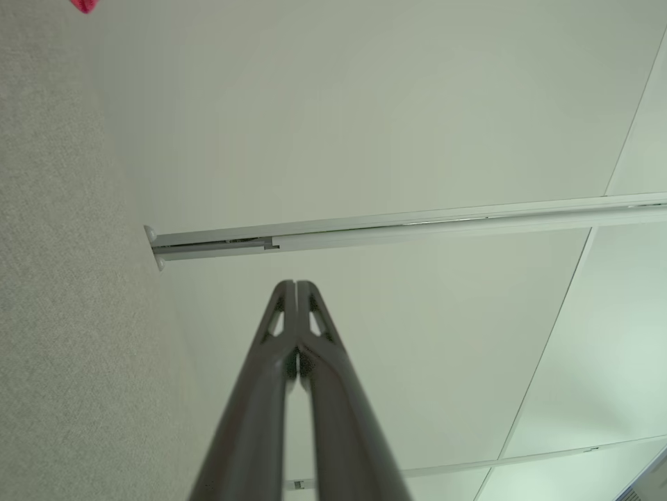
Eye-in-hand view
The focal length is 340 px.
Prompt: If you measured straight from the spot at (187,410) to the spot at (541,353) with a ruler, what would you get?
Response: Roughly 103.6 cm.

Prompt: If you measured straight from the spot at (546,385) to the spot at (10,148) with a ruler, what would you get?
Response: Roughly 139.0 cm.

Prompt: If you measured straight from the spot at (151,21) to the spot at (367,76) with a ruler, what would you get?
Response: Roughly 37.3 cm.

